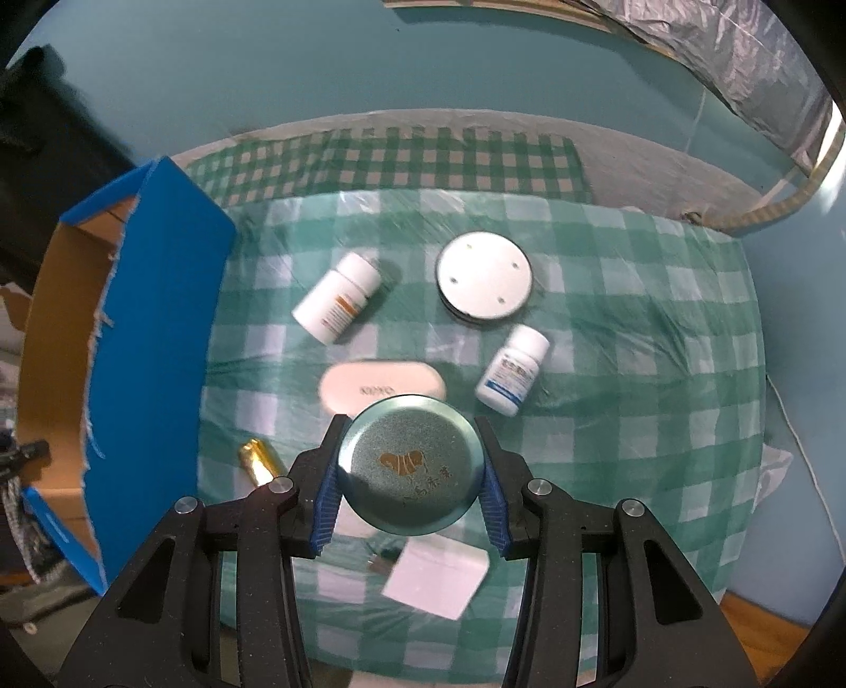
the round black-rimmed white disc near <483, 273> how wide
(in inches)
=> roughly 2.3 inches
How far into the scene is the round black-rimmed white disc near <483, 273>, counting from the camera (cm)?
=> roughly 19.0 centimeters
